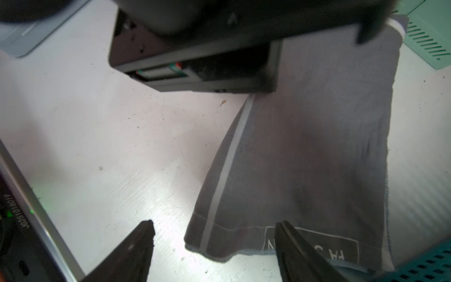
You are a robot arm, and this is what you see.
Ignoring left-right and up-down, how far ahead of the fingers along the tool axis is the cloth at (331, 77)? Around 15.4 cm to go.
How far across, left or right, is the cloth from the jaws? 14.3 cm right.
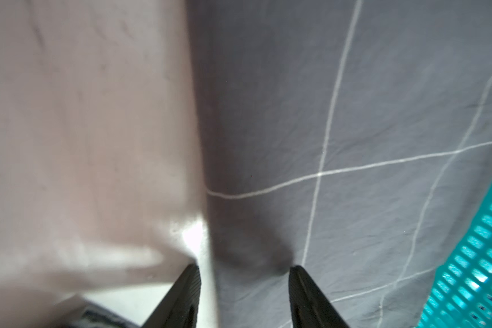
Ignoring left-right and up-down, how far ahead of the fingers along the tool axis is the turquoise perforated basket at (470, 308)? Around 2.5 cm to go.
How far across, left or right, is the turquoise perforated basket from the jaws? 17.8 cm right.
